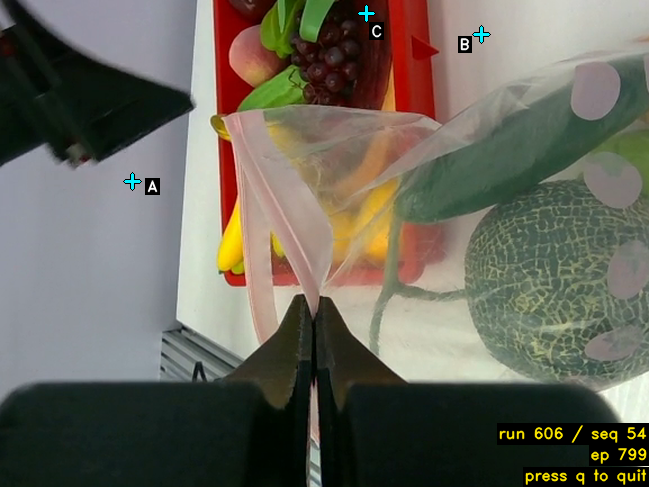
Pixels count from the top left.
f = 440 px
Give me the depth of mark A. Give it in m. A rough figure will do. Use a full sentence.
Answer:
In this image, the depth of mark A is roughly 0.78 metres.
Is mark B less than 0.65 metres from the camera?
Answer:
yep
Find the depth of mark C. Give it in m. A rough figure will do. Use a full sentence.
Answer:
The range from the camera to mark C is 0.46 metres.
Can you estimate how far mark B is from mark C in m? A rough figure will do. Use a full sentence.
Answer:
The distance of mark C from mark B is about 0.13 metres.
